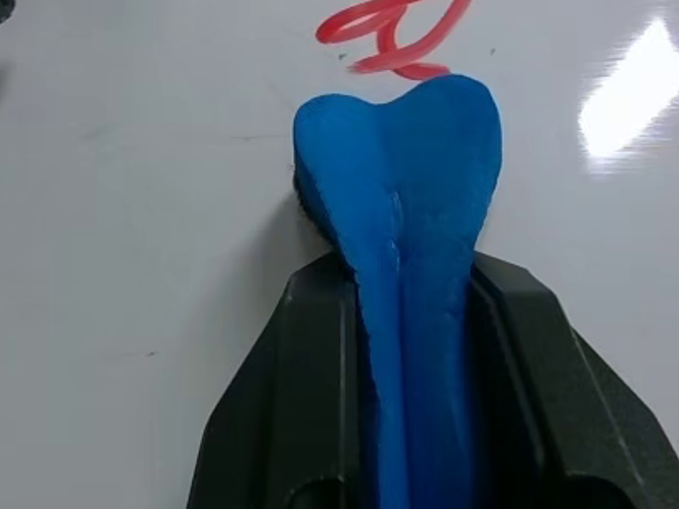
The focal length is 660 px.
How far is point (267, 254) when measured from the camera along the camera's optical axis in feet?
0.373

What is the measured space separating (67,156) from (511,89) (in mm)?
85

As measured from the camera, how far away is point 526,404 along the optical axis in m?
0.066

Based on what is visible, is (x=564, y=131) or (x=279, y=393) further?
(x=564, y=131)

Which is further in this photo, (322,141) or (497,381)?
(322,141)

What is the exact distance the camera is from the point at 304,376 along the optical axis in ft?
0.217

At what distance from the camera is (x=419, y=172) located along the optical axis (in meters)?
0.097

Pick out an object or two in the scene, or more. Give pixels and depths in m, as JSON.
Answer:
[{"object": "eraser", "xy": [402, 179], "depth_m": 0.097}, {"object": "drawing", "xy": [396, 22], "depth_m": 0.131}]

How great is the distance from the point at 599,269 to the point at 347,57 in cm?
6.2

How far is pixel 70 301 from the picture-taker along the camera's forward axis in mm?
112

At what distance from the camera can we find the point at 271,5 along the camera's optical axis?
5.22 inches

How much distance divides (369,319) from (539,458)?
1.01 inches

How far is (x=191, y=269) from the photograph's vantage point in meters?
0.113

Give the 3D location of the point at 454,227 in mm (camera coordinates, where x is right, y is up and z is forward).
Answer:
(15, 4, 87)

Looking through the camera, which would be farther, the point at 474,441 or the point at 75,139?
the point at 75,139

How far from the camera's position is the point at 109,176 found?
11.9 centimetres

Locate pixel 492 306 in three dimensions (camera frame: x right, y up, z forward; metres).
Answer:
(0.018, -0.006, 0.076)
